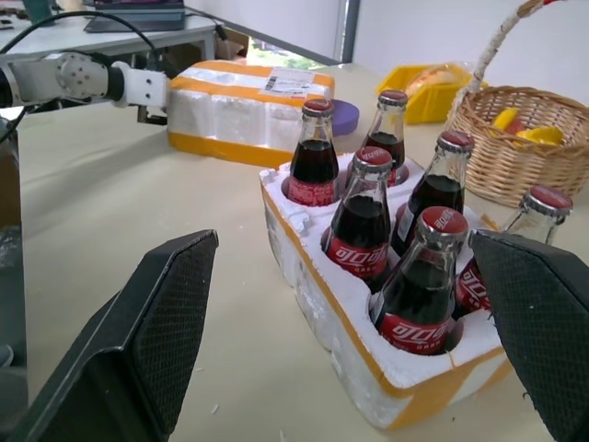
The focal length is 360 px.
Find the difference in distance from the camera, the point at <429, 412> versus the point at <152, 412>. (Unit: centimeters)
20.7 cm

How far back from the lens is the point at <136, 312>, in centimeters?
6.1 cm

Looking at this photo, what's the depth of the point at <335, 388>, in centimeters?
29.7 cm

